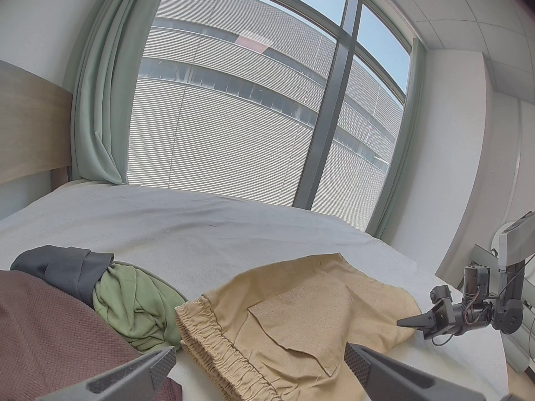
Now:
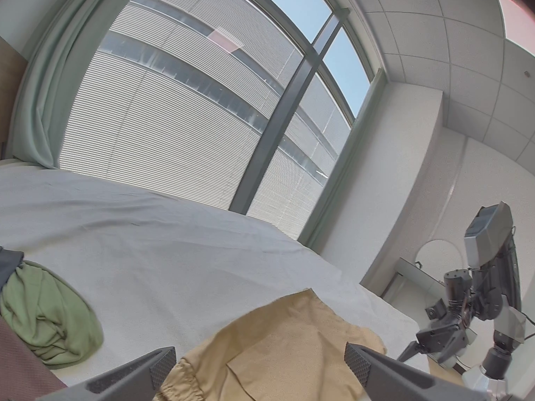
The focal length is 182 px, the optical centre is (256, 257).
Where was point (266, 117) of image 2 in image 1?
[313, 110]
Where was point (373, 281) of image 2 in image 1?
[450, 269]
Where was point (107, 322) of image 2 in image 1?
hidden
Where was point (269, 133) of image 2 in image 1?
[321, 126]
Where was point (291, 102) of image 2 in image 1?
[337, 90]
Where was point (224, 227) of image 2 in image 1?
[293, 223]
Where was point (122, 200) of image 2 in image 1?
[194, 206]
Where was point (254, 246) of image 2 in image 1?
[325, 240]
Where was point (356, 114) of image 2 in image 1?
[405, 91]
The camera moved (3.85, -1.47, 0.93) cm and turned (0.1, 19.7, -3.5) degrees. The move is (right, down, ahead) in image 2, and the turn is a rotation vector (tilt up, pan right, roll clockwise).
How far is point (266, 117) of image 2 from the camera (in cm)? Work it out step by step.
Match in image 1: (313, 110)
Lens distortion: too large to triangulate
Estimated depth ~ 127.5 cm
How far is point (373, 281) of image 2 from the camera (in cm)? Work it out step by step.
Match in image 1: (450, 269)
Lens distortion: too large to triangulate
Estimated depth ~ 226.0 cm
